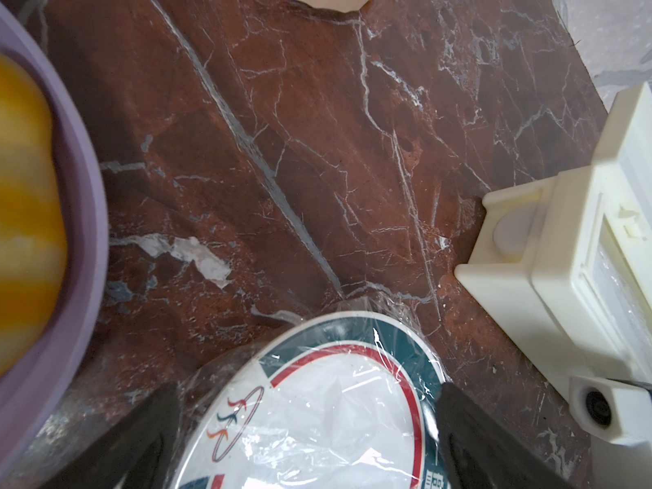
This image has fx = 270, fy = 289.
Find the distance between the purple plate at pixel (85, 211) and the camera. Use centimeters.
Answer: Along the camera's viewing axis, the purple plate at pixel (85, 211) is 9 cm out.
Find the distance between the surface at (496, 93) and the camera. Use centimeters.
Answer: Along the camera's viewing axis, the surface at (496, 93) is 28 cm out.
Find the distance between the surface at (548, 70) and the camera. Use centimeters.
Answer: Along the camera's viewing axis, the surface at (548, 70) is 34 cm out.
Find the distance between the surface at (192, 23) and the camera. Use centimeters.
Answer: Along the camera's viewing axis, the surface at (192, 23) is 14 cm out.
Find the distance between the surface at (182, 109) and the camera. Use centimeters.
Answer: Along the camera's viewing axis, the surface at (182, 109) is 13 cm out.
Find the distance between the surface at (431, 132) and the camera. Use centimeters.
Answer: Along the camera's viewing axis, the surface at (431, 132) is 23 cm out.
